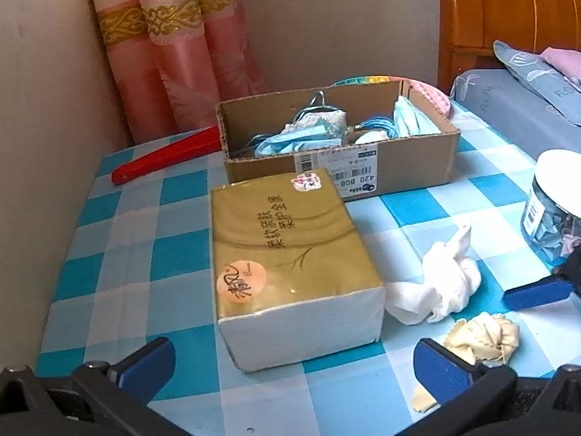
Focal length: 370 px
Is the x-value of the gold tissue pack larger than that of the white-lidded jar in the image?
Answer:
no
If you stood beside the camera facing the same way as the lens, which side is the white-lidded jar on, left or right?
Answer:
right
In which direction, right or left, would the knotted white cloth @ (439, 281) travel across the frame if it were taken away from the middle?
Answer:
right
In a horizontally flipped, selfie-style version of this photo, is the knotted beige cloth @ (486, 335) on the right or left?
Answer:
left
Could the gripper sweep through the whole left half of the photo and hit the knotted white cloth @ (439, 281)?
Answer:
no
